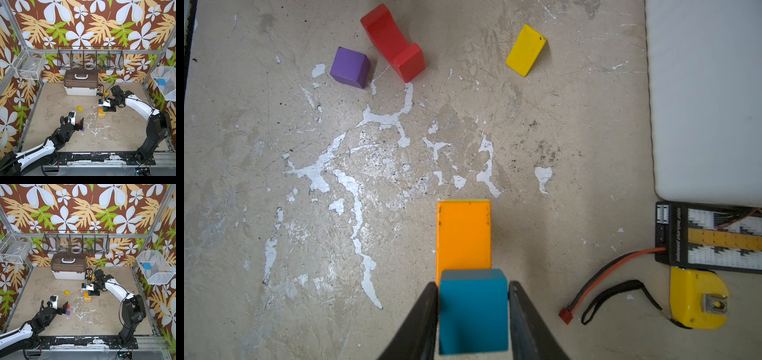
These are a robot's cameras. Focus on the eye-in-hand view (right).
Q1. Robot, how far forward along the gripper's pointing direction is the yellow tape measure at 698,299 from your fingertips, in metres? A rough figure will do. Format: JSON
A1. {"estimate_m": 0.08}

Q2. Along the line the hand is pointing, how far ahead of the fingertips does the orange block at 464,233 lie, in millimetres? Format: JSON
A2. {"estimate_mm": 19}

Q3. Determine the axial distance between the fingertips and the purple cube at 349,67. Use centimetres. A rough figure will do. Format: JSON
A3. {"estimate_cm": 18}

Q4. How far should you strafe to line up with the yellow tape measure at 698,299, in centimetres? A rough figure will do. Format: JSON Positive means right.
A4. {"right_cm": 25}

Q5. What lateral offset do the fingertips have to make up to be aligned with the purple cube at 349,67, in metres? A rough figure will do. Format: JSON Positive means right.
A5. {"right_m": -0.13}

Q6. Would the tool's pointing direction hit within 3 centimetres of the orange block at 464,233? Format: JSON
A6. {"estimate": true}

